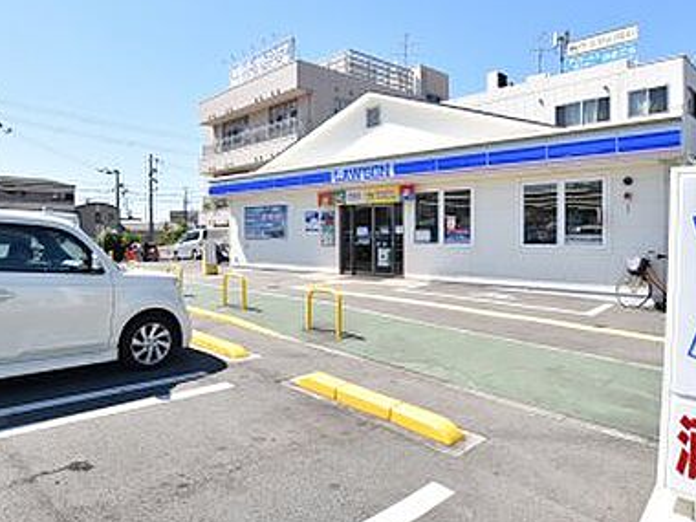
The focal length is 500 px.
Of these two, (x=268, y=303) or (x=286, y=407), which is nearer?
(x=286, y=407)

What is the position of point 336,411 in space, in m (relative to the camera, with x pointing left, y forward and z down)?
(0.11, 4.59, 1.35)

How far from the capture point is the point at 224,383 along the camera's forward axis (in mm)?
5263

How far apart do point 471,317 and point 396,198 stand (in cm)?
623

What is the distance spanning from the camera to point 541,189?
11885mm

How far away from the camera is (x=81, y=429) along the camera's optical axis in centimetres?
408

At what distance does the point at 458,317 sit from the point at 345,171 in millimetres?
7426

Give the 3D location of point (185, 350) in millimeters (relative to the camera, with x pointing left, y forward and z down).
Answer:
(2101, 6510, 1151)

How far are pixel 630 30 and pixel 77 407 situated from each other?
1118 inches

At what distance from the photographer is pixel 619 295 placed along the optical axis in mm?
10523

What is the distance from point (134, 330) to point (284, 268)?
39.8 feet

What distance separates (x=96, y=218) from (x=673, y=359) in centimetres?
7670

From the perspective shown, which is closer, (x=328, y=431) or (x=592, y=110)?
(x=328, y=431)

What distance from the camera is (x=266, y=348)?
6.69 metres

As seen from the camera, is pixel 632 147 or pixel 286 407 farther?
pixel 632 147

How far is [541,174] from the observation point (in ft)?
38.6

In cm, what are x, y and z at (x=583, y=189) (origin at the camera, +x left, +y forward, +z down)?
(-526, 1128, -161)

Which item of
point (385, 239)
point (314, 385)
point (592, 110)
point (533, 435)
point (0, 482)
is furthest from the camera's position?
point (592, 110)

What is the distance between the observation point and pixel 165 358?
19.1 ft

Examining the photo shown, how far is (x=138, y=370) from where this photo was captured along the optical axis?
219 inches

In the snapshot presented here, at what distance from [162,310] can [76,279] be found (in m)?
1.00

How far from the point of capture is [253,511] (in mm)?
2988

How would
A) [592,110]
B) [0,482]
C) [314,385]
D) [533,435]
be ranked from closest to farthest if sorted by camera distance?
1. [0,482]
2. [533,435]
3. [314,385]
4. [592,110]
